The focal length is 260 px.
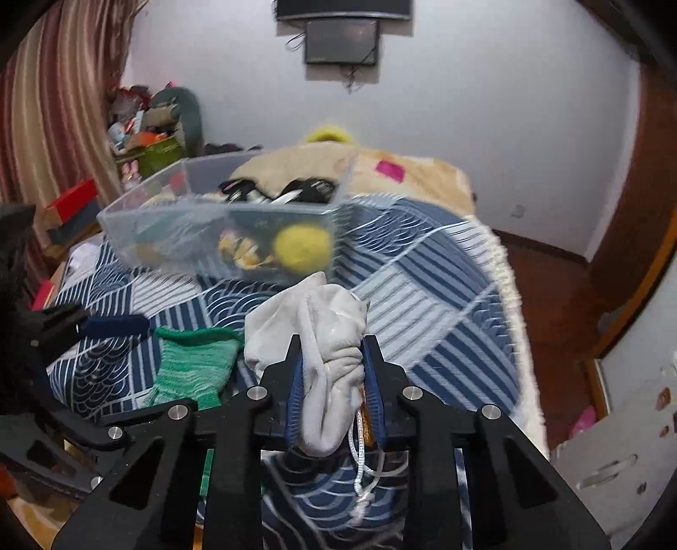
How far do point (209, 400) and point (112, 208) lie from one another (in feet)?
0.804

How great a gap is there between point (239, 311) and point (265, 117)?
1.602m

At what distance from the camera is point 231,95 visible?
1278 mm

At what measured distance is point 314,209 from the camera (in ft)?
0.524

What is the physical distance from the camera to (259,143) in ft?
4.898

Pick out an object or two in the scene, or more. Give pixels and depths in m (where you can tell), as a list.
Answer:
- bunched white cloth pouch (326,334): 0.104 m
- white cord (364,487)

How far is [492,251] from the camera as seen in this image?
0.241 metres

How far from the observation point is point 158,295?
0.688 ft

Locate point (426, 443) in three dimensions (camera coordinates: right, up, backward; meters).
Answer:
(0.025, -0.043, -0.057)

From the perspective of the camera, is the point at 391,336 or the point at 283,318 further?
the point at 391,336

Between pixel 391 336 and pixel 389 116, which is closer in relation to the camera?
pixel 391 336

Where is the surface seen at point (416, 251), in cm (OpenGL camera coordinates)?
(7.4, 2.6, -21.9)

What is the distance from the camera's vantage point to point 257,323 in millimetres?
127

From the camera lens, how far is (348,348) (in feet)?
0.338

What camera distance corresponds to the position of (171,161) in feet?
4.342

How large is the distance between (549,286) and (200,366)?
1.871m

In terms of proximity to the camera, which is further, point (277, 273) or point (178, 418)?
point (277, 273)

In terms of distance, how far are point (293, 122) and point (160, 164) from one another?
0.871 m
